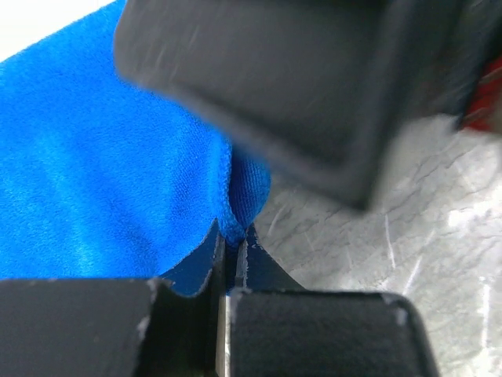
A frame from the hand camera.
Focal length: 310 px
Along the approach direction, how far must the gripper still advance to reach the plain royal blue terry towel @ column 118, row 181? Give it in cm.
Answer:
Approx. 2.0 centimeters.
Is the gripper lined up with the plain royal blue terry towel to within 3 centimeters? (Y/N)
Answer:
N
